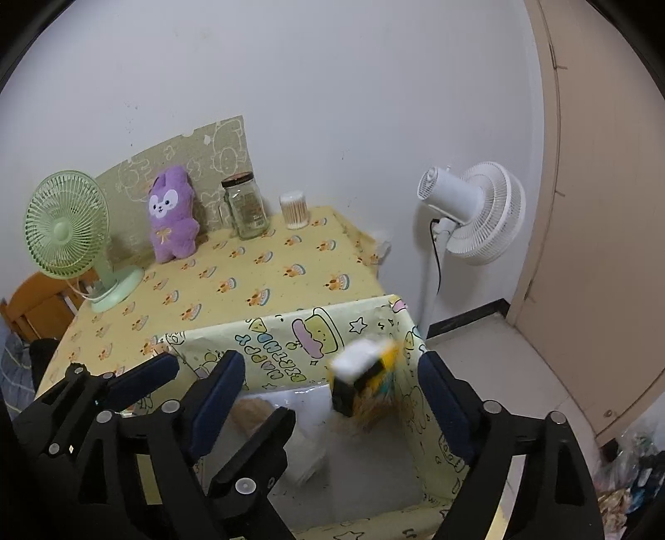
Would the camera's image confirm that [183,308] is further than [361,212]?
No

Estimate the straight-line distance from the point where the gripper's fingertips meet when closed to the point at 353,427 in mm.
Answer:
103

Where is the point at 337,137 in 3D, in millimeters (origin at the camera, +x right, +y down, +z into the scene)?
(17, -372, 565)

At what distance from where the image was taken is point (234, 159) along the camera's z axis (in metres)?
0.541

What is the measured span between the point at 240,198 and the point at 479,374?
1.133m

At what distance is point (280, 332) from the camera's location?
186 mm

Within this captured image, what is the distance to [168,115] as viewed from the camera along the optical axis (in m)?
0.423

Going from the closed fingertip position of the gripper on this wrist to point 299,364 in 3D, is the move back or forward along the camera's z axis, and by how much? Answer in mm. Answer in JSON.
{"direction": "forward", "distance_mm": 75}

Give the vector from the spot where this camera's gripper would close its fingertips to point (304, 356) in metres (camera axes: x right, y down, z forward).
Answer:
(-0.022, 0.020, 0.071)

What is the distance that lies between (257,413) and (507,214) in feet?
1.915

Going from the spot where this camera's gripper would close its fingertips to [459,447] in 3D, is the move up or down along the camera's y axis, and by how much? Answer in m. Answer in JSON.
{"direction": "down", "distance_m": 0.017}

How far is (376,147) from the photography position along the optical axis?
597 millimetres

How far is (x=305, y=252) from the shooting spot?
1.497 feet

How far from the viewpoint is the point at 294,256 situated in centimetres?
44.9

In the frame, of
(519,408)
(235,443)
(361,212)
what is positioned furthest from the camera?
(519,408)

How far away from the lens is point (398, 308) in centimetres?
17.5

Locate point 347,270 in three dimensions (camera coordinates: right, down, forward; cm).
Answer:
(2.6, -2.4, 39.3)

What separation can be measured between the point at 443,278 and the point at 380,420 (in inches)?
34.01

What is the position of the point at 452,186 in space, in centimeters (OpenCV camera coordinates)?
(28.2, -23.0, 51.3)

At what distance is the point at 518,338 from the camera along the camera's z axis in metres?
1.043

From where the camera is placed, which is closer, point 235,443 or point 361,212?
point 235,443

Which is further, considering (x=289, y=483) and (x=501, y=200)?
(x=501, y=200)

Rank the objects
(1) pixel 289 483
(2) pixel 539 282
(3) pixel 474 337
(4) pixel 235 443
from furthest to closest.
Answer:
(3) pixel 474 337 > (2) pixel 539 282 > (4) pixel 235 443 > (1) pixel 289 483

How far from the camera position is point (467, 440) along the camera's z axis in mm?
61

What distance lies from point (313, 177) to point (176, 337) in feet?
1.796

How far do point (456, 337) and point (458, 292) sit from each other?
276 mm

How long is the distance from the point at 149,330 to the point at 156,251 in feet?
0.873
